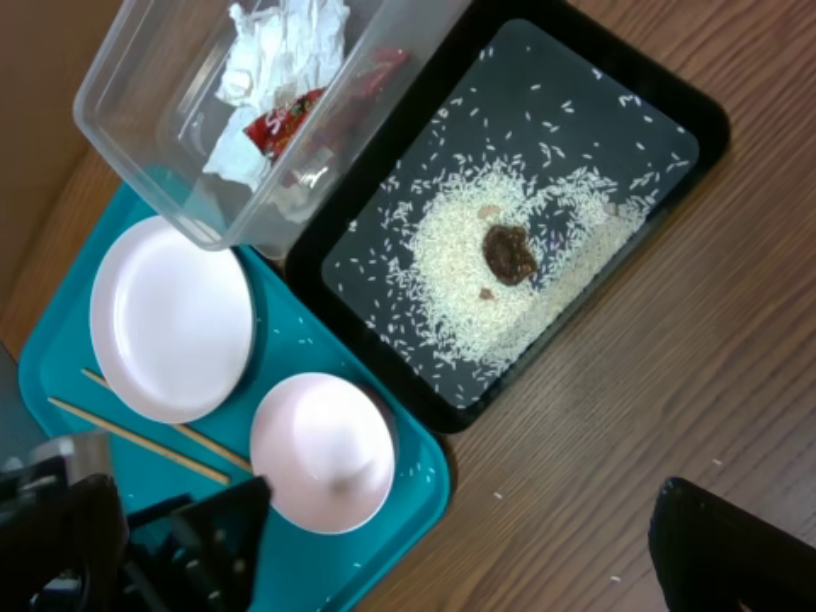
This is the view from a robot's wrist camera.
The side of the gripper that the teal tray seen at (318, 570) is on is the left.
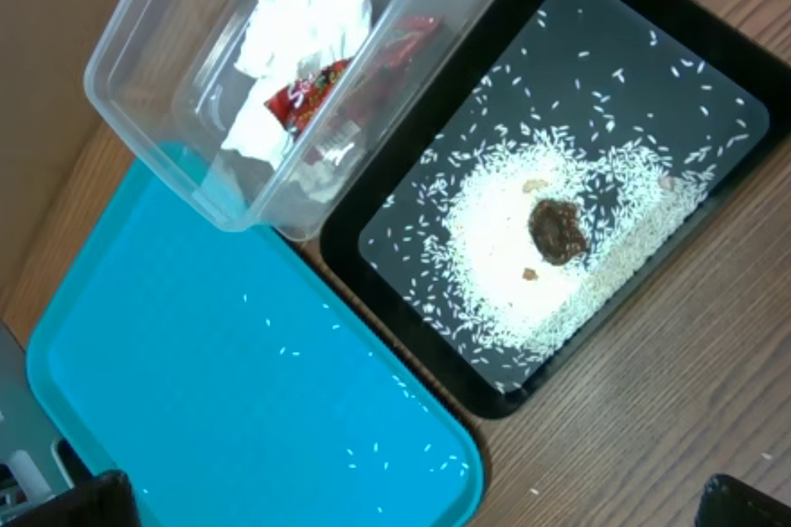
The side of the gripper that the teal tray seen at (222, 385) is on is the left.
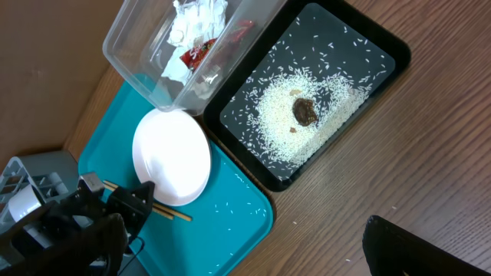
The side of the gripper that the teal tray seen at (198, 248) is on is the left.
